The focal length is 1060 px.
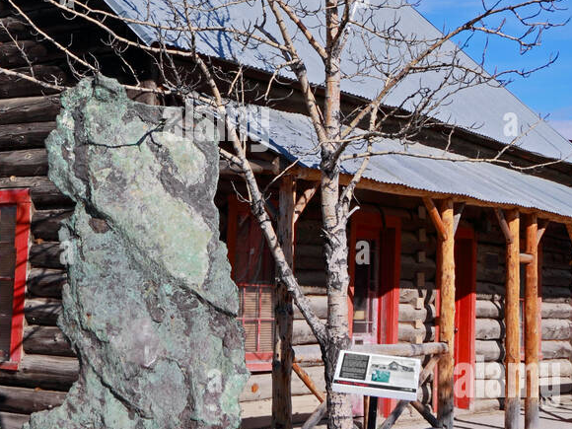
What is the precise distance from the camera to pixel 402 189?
10.3 metres

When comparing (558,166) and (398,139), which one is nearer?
(398,139)

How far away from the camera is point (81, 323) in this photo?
23.5 ft

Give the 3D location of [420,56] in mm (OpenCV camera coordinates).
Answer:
(1030, -1213, 8177)

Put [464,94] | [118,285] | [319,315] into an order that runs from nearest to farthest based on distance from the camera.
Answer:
1. [118,285]
2. [319,315]
3. [464,94]

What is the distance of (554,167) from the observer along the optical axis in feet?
63.0

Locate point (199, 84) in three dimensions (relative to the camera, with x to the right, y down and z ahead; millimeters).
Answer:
(-840, -1266, 10229)

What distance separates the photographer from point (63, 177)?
736 cm

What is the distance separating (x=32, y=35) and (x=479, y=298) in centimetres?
785

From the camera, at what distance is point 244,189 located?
1072cm

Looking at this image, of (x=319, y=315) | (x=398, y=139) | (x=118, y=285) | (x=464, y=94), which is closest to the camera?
(x=118, y=285)

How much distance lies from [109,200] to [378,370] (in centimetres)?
215

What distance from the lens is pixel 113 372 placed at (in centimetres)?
712

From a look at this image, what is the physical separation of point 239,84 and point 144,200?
3.29m

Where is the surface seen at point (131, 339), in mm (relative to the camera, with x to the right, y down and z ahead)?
(-1048, 849, 7166)

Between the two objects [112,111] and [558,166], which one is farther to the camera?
[558,166]

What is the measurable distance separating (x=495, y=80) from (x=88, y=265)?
13.2 ft

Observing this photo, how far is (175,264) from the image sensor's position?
7.36 meters

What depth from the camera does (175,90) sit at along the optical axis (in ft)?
29.2

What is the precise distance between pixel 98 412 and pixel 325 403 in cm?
245

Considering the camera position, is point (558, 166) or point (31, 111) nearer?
point (31, 111)

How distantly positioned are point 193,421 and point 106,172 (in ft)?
5.95

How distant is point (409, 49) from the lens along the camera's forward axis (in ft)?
30.6
